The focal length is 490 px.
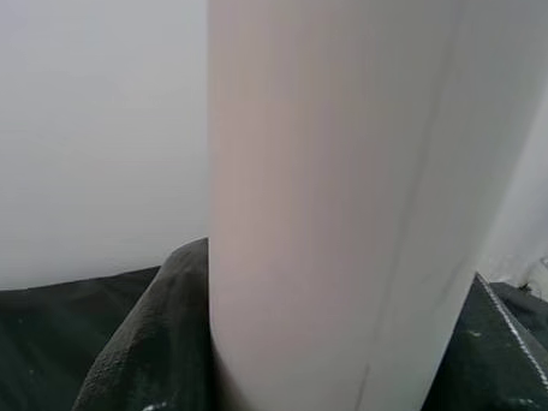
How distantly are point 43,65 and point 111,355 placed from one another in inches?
19.17

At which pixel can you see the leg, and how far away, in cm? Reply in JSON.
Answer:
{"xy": [331, 237], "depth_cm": 5.3}

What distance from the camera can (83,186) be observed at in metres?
0.54

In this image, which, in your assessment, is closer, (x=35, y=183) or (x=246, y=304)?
(x=246, y=304)

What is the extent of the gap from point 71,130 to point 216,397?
1.645 feet

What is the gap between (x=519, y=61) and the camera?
2.26 inches

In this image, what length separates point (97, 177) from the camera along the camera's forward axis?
545mm

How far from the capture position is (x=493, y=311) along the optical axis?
6.4 cm

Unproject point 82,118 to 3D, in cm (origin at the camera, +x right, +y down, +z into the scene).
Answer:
(-20.2, -9.2, 51.3)

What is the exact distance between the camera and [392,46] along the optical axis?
55 millimetres

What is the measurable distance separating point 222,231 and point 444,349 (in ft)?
0.10

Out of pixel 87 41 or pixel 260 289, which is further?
pixel 87 41

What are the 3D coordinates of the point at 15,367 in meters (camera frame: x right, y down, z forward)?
(-0.253, 0.158, 0.458)

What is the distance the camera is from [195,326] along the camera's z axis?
6.2 centimetres

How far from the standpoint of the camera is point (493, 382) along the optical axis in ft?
0.18

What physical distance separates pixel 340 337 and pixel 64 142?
516mm

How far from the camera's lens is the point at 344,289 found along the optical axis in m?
0.05
